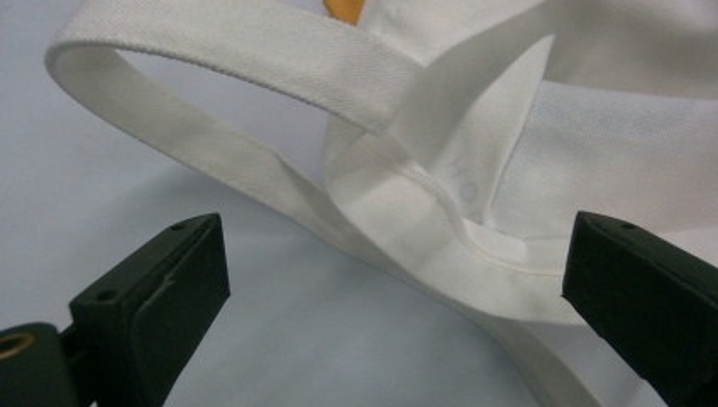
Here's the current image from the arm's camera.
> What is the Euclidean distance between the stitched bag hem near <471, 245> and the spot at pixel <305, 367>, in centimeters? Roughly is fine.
8 cm
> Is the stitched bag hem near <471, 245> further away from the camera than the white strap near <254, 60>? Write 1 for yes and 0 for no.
1
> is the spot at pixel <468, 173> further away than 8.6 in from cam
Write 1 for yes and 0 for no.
0
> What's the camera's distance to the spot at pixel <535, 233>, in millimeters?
158 mm
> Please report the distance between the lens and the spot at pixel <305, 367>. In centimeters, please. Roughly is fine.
15 cm
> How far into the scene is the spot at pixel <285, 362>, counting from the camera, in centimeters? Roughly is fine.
15 cm
